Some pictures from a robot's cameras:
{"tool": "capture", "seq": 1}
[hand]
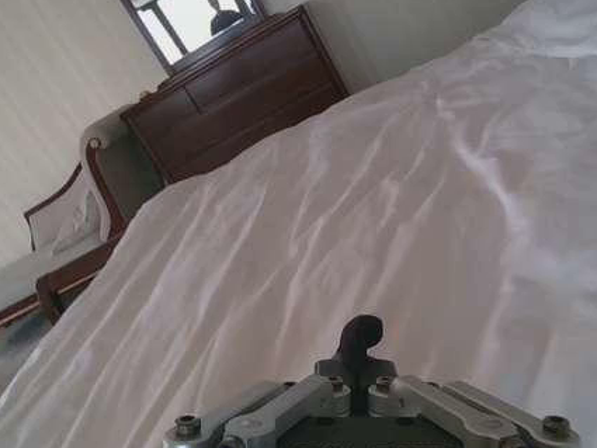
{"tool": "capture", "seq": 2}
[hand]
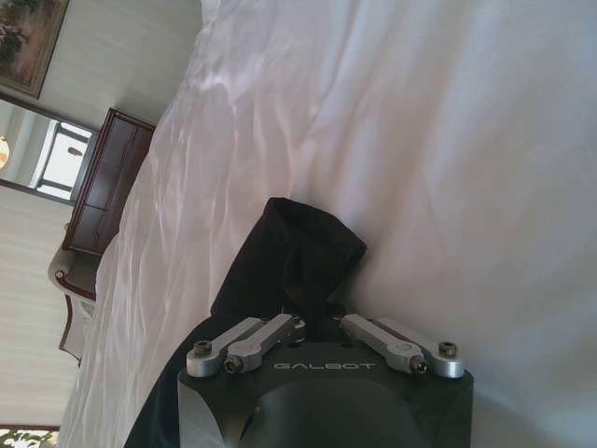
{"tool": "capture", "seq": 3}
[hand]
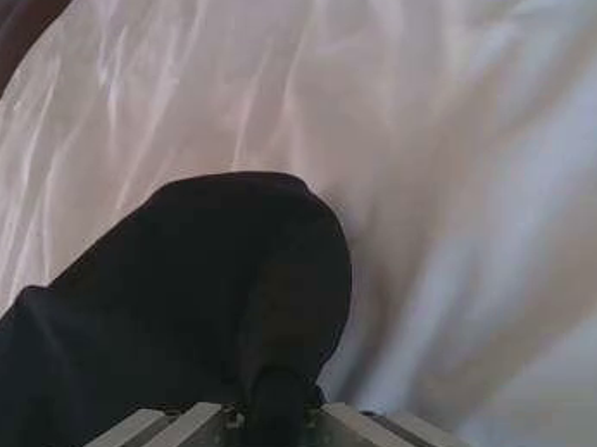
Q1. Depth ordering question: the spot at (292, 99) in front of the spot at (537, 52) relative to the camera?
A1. no

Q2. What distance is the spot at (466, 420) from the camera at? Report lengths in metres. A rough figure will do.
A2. ~0.2 metres

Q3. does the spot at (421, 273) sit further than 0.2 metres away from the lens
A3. yes

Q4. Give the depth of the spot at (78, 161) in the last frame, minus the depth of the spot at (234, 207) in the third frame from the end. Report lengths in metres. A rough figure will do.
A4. -0.5 metres

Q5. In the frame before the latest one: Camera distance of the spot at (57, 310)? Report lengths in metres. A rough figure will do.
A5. ~3.4 metres

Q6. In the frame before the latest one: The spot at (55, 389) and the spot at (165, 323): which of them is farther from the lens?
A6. the spot at (55, 389)

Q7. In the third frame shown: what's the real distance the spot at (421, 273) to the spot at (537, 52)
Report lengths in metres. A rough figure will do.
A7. ~0.1 metres

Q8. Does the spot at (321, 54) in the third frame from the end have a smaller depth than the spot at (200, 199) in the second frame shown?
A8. no

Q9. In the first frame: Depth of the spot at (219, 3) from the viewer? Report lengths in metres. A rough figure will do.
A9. ~3.2 metres

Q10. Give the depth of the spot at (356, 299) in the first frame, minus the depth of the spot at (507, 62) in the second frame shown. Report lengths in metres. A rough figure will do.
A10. 0.4 metres

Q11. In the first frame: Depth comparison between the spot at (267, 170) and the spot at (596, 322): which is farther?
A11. the spot at (267, 170)

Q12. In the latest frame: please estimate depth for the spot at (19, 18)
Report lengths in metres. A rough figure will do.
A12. ~2.8 metres

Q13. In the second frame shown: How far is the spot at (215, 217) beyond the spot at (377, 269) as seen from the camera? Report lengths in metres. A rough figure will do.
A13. ~0.2 metres

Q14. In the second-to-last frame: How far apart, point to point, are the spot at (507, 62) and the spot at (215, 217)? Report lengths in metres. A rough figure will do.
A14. ~0.3 metres

